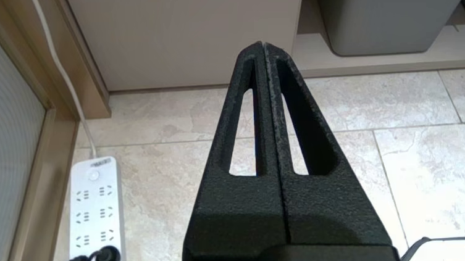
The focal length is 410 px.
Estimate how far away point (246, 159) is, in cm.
85.1
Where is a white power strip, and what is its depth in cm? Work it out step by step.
Pixel: (95, 197)
Endpoints: (70, 220), (122, 216)
Span in the image = √((122 - 70)² + (220 - 216)²) = 52 px
Real span ≈ 9.7 cm
Depth = focal length · real span / span in the image = 410 · 9.7 / 52 = 76.5 cm
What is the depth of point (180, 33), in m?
0.783
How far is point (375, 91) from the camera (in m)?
0.937
